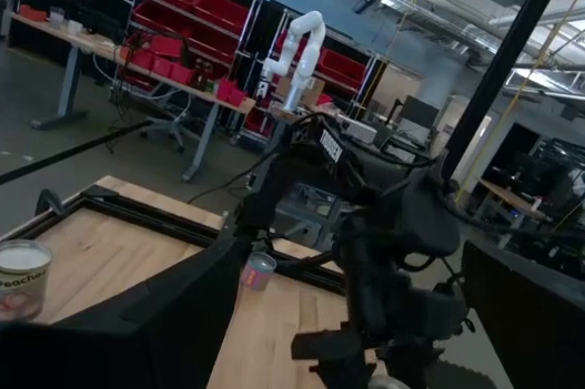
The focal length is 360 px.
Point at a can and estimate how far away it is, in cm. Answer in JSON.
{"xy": [260, 266], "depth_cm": 79.5}
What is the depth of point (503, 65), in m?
0.776
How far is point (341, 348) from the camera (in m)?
0.291
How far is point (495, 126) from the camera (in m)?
5.157
